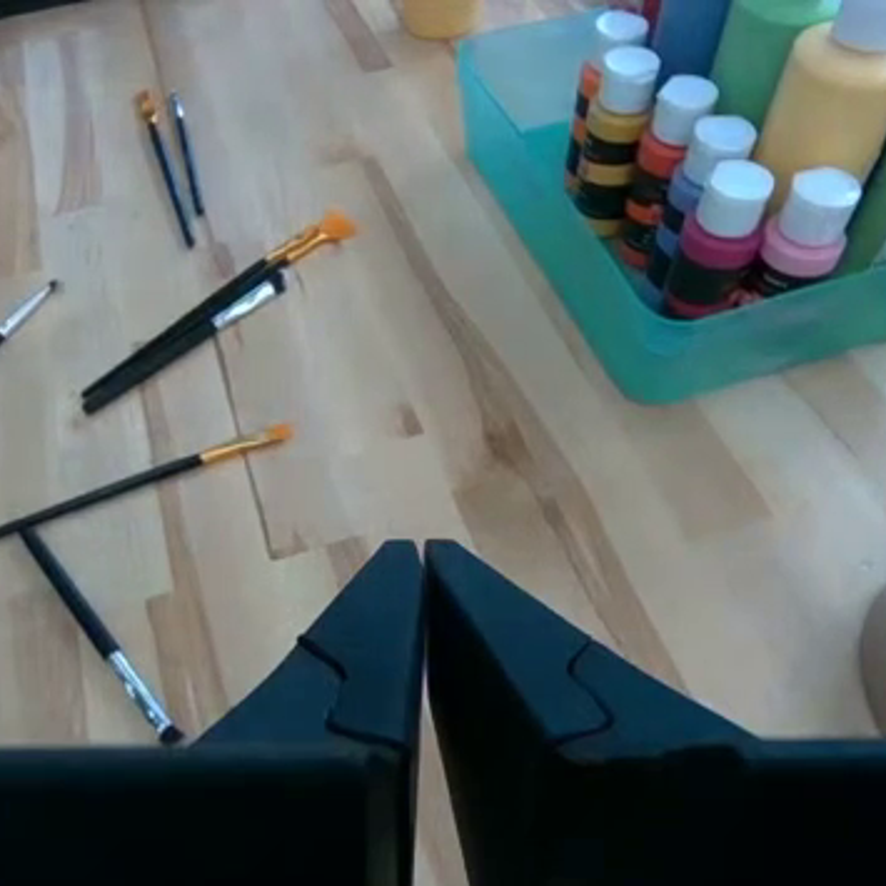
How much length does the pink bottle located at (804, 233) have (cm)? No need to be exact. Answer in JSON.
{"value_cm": 5}
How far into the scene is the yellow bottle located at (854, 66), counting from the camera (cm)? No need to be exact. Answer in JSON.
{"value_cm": 32}
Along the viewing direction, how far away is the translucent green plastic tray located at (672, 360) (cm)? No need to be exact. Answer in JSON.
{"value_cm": 36}
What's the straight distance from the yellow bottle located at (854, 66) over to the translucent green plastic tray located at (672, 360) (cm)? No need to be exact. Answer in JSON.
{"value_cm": 13}
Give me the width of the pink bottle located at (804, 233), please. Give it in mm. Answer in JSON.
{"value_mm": 33}
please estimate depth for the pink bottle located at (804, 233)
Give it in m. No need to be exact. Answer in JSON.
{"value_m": 0.33}
